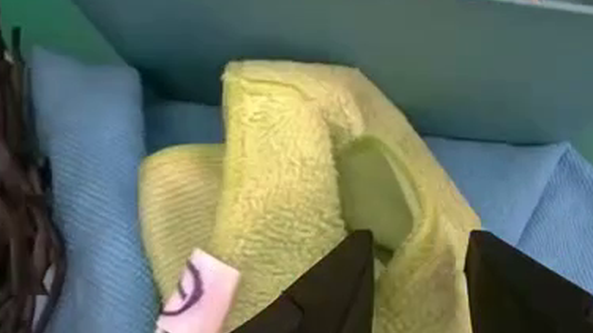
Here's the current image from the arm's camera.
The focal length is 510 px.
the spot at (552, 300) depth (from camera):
68 millimeters
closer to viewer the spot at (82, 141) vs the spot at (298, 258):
the spot at (298, 258)
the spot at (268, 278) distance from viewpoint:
128 millimeters
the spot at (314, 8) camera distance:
155 millimeters
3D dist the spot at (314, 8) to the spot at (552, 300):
114 millimeters
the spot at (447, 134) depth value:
227 millimeters
